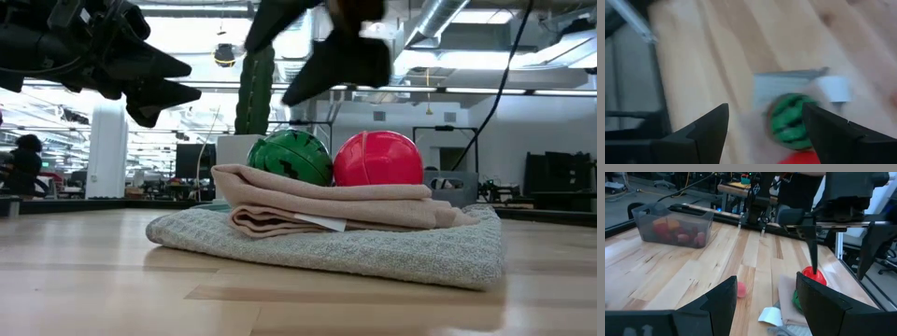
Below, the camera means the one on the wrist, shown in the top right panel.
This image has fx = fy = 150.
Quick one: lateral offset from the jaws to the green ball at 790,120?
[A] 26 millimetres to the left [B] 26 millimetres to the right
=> B
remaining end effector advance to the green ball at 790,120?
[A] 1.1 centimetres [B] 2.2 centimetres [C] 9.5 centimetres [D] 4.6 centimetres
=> B
